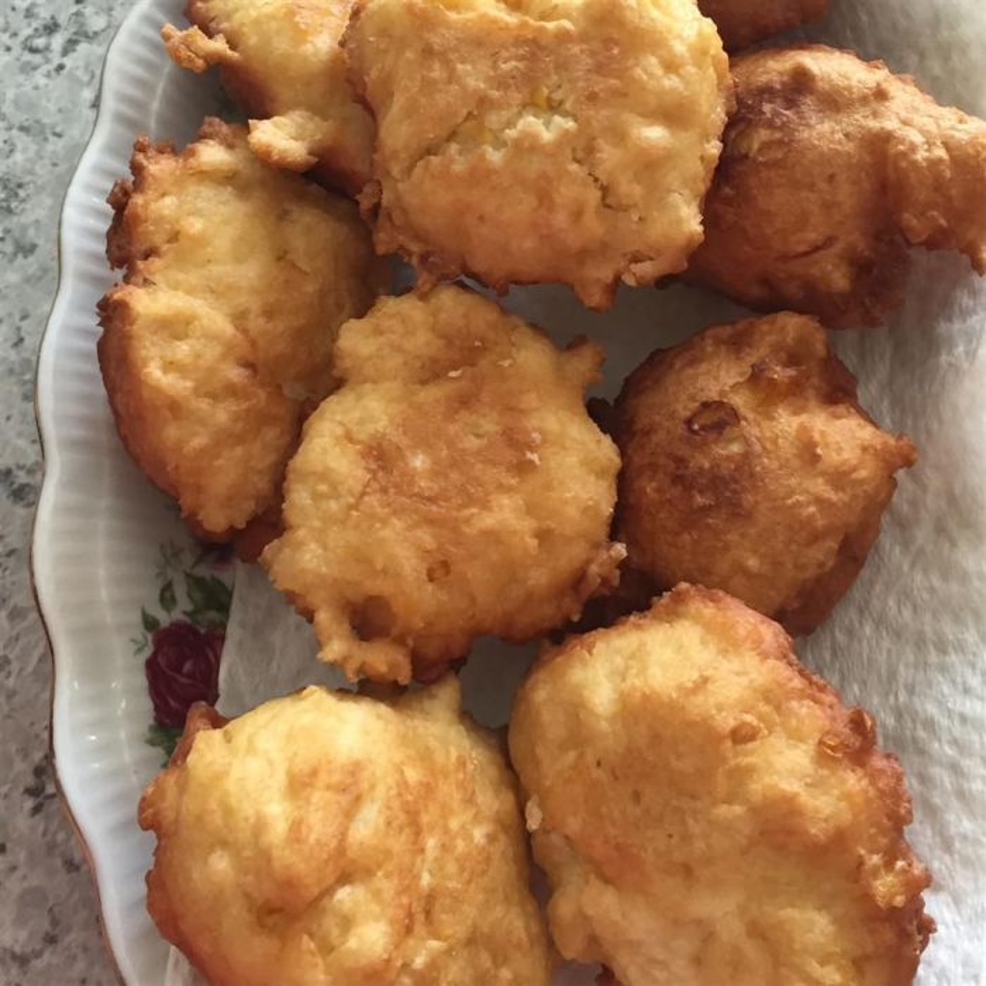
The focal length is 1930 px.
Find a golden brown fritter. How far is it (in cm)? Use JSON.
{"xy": [226, 317], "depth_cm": 32.9}
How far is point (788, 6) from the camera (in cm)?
35.1
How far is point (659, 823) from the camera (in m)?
0.301
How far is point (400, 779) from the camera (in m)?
0.303
